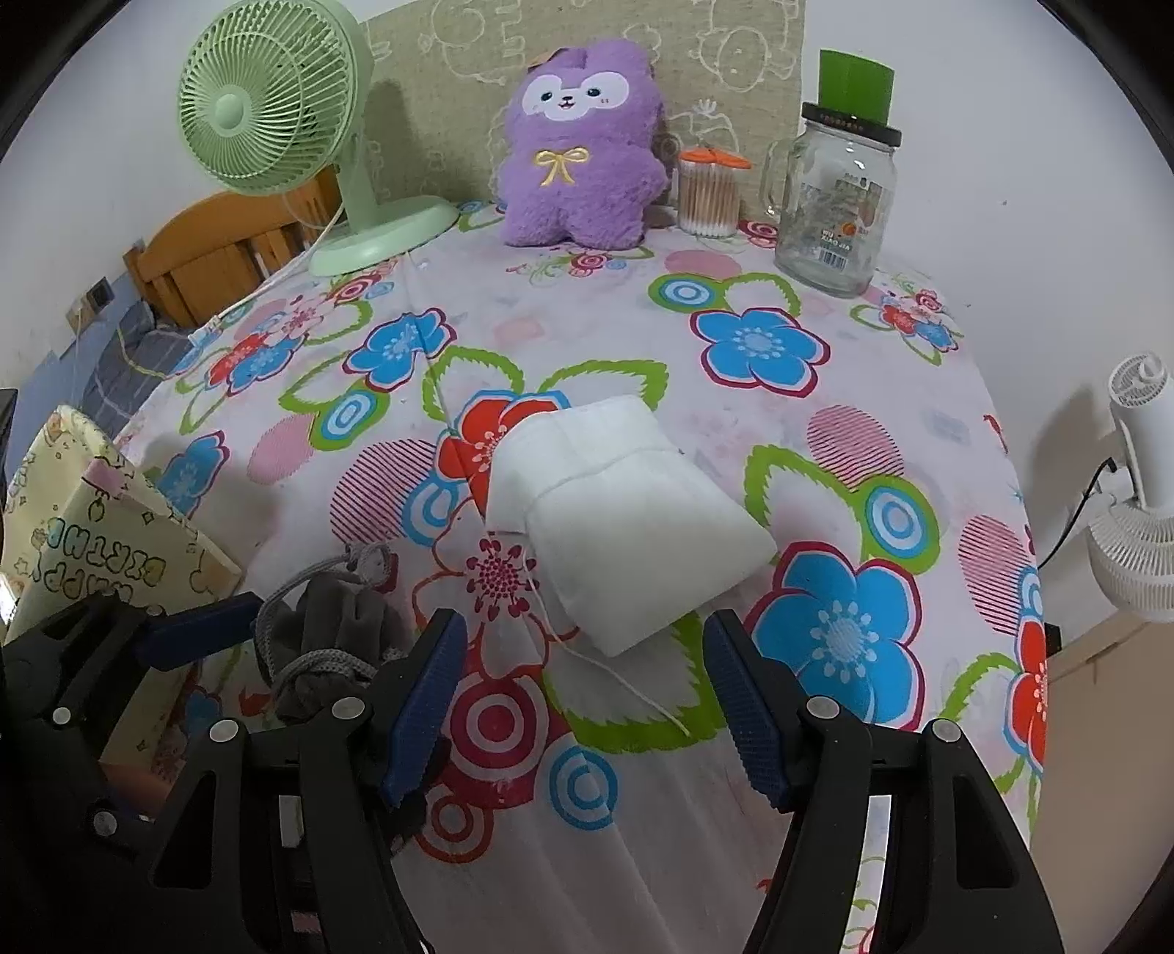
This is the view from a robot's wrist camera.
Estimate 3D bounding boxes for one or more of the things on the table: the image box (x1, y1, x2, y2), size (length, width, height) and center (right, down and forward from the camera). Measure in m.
- white fabric pouch: [486, 396, 776, 656]; [0.086, 0.071, 0.031]; [0.011, 0.015, 0.157] m

